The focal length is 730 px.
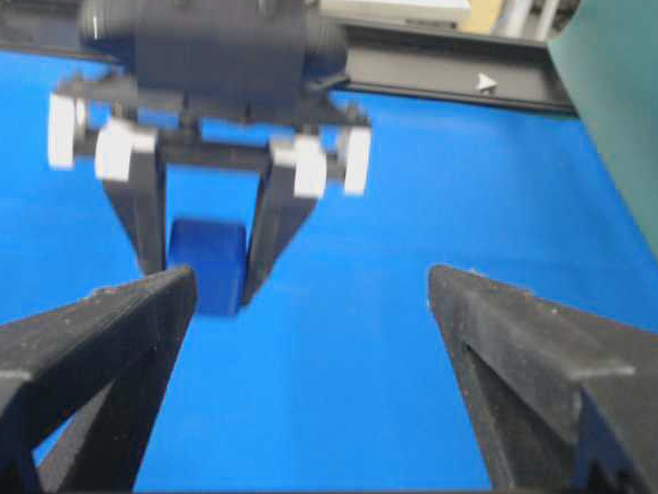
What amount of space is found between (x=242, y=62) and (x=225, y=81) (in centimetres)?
1.0

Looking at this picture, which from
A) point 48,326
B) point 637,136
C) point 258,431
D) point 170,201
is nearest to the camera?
point 48,326

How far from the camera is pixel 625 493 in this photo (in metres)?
0.079

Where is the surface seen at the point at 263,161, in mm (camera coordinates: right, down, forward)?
(-27, -35, 302)

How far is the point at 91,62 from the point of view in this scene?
2.470 feet

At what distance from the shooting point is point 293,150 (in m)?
0.301

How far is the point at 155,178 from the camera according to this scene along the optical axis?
0.957 feet

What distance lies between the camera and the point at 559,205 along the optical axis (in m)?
0.676

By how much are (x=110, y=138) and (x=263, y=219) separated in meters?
0.069

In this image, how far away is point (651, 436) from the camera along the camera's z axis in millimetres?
78

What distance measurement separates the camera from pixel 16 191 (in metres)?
0.581

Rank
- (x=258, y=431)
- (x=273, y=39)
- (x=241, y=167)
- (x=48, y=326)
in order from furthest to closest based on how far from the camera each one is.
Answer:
(x=258, y=431)
(x=241, y=167)
(x=273, y=39)
(x=48, y=326)

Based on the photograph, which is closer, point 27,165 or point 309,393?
point 309,393

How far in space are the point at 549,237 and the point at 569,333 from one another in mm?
553

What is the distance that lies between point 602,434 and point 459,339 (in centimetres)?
5.7

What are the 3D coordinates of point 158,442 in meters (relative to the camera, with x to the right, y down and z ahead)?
(-0.100, 0.114, 0.426)

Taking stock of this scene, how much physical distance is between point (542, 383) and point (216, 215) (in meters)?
0.512

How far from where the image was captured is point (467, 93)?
2.647 feet

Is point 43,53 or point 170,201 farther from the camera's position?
point 43,53

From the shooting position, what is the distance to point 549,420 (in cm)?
9.7

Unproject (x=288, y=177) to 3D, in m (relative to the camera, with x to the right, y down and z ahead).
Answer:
(-0.016, -0.028, 0.298)

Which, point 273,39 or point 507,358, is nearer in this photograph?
point 507,358

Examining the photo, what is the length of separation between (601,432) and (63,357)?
2.64 inches
